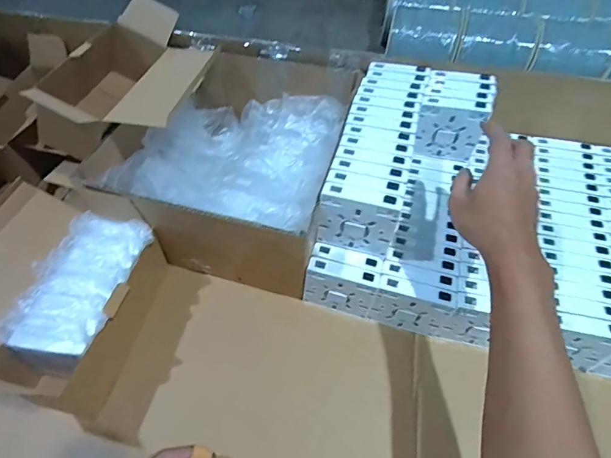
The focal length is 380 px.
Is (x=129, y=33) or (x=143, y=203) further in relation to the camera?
(x=129, y=33)

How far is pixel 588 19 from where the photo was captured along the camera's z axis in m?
2.16

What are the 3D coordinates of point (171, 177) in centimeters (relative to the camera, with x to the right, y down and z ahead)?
(-18.5, -7.2, 51.1)

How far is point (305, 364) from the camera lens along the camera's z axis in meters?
0.46

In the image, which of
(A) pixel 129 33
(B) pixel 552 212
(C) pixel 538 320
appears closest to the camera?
(C) pixel 538 320

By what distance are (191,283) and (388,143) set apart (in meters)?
0.32

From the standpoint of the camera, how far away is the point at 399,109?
0.51 meters

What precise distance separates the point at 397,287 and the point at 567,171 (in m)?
0.33

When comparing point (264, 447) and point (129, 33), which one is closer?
point (264, 447)

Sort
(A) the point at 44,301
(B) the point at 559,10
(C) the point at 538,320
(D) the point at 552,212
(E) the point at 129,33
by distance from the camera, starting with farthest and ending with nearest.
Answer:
(B) the point at 559,10, (E) the point at 129,33, (D) the point at 552,212, (A) the point at 44,301, (C) the point at 538,320

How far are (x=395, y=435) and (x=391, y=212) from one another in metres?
0.25

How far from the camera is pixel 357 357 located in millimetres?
464

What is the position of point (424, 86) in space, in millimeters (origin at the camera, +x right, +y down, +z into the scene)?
(163, -198, 548)

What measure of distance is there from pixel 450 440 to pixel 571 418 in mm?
191

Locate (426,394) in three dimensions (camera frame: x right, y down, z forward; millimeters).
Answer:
(141, 195, 468)

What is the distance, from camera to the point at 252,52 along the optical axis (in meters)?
0.61

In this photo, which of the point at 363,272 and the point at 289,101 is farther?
the point at 289,101

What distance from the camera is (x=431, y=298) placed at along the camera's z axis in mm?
453

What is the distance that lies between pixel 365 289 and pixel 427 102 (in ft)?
0.87

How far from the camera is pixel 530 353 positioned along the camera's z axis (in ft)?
1.01

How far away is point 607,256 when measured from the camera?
0.50m

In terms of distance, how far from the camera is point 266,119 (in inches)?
26.28

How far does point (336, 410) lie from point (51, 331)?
32.1 centimetres
